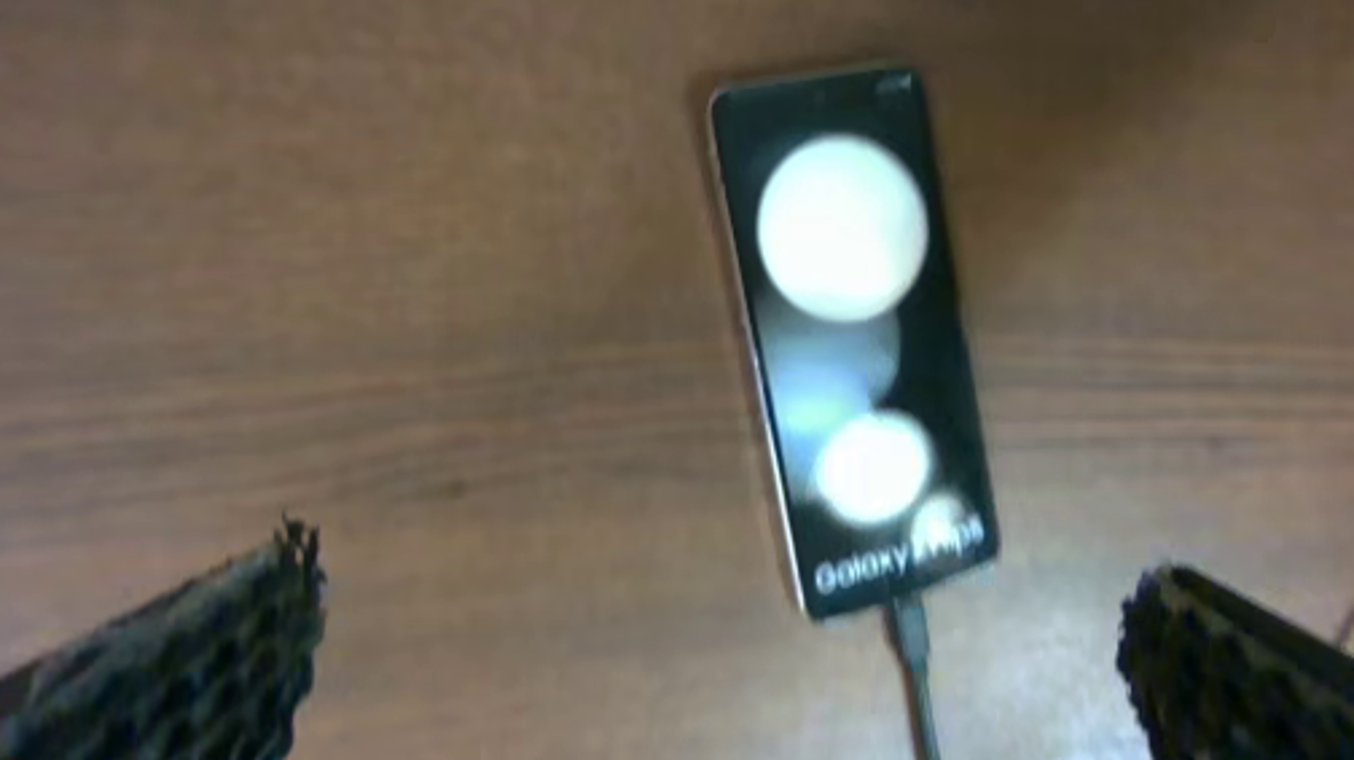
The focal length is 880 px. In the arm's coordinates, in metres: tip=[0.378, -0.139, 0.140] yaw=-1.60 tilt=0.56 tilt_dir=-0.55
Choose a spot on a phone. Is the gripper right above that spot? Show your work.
Phone: pixel (826, 157)
Spot straight below the gripper: (567, 428)
Error right in the picture ≈ 0.074 m
Error up in the picture ≈ 0.079 m
Picture right, in the arm's axes = (cos(yaw), sin(yaw)) = (cos(-1.60), sin(-1.60)) = (-0.029, -1.000)
Picture up, in the arm's axes = (-sin(yaw), cos(yaw)) = (1.000, -0.029)
Move = error right × picture right + error up × picture up = 0.074 × (-0.029, -1.000) + 0.079 × (1.000, -0.029) = (0.077, -0.076) m
Goal = tip + move = (0.378, -0.139) + (0.077, -0.076) = (0.455, -0.215) m
Distance to move = √(0.077² + (-0.076)²) = 0.108 m
Lined up (within 0.02 m)? 0.108 ≥ 0.02, so no
